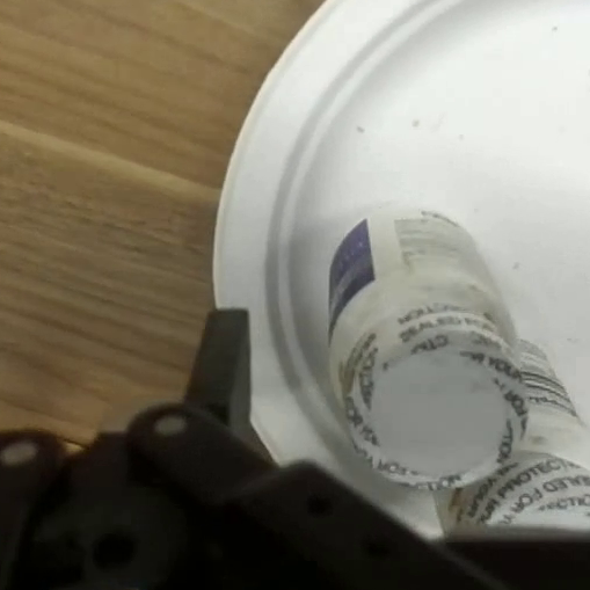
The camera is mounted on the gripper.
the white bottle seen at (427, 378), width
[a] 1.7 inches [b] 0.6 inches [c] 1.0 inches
[a]
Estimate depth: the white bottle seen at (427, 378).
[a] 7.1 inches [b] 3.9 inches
[a]
